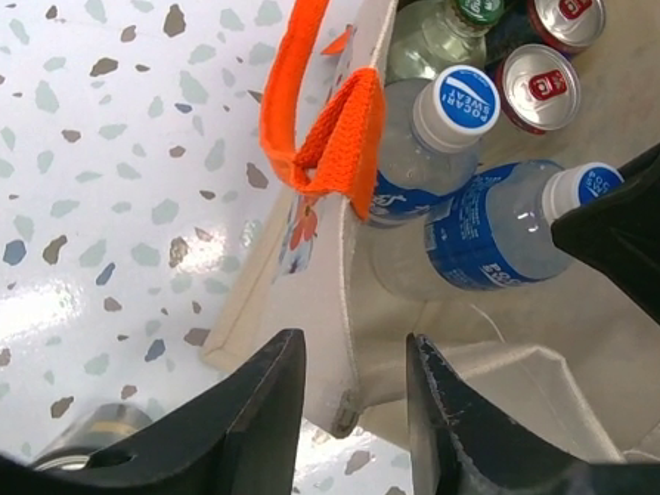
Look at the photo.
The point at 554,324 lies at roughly 319 mm from the camera.
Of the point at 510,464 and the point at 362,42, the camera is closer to the point at 510,464.
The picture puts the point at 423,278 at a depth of 331 mm.
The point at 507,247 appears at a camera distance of 248 mm.
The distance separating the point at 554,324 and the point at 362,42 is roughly 207 mm.
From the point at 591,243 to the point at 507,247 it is 46 mm.
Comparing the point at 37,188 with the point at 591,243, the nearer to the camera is the point at 591,243.
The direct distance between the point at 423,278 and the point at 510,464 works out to 266 mm.
